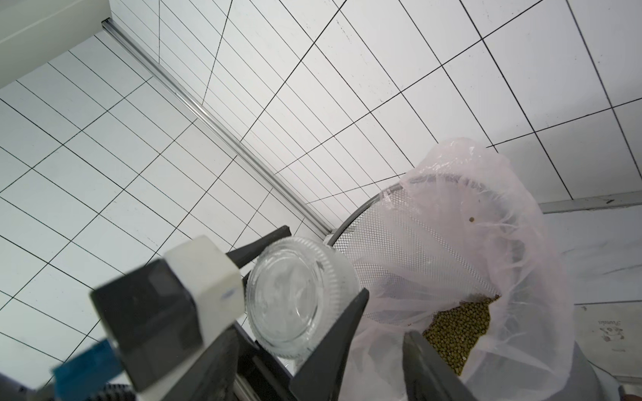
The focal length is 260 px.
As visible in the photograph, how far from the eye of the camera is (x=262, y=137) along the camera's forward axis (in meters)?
0.802

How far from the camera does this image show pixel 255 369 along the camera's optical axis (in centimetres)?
15.8

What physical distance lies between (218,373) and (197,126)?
0.904 metres

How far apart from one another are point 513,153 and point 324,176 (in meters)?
0.467

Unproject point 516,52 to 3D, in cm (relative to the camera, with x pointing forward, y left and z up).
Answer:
(32.9, -25.1, 17.7)

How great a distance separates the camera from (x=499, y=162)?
0.701ft

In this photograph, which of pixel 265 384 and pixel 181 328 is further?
pixel 265 384

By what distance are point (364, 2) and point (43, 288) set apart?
89.1cm

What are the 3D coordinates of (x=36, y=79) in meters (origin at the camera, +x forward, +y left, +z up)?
(0.651, 0.732, 0.291)

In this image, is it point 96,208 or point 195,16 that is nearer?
point 195,16

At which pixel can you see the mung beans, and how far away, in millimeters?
[458, 335], 363 millimeters

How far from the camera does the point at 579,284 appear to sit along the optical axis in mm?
357

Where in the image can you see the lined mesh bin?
(399, 242)

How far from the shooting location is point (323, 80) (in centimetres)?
52.0

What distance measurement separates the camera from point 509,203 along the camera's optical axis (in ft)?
0.594

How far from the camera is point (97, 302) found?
0.281 ft

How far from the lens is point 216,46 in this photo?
60.6 cm

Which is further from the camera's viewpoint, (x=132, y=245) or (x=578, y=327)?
(x=132, y=245)

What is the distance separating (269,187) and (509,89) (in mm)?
751
